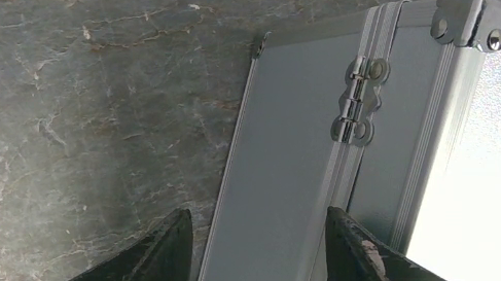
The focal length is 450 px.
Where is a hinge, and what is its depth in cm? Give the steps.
Pixel: (366, 71)
Opposite edges: (348, 143), (370, 60)
Apparent size = √((370 − 348)² + (143 − 60)²) = 86 px
True size ≈ 2.9 cm
Depth = focal length × true size ÷ apparent size = 450 × 2.9 ÷ 86 = 15.2 cm
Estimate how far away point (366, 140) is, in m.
0.15
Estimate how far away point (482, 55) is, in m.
0.12
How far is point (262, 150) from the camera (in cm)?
22.0
